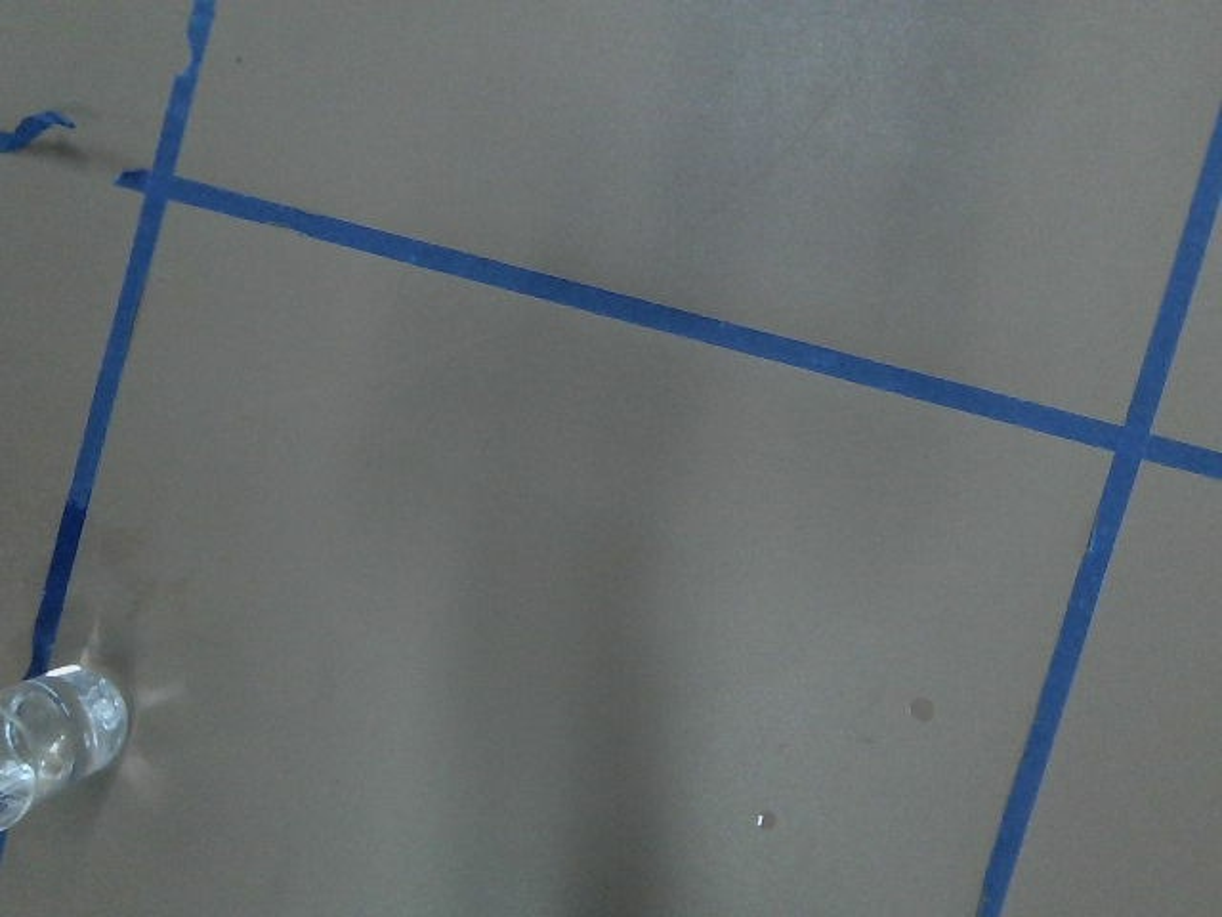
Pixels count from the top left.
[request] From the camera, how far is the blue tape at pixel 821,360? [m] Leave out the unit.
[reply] 0.346
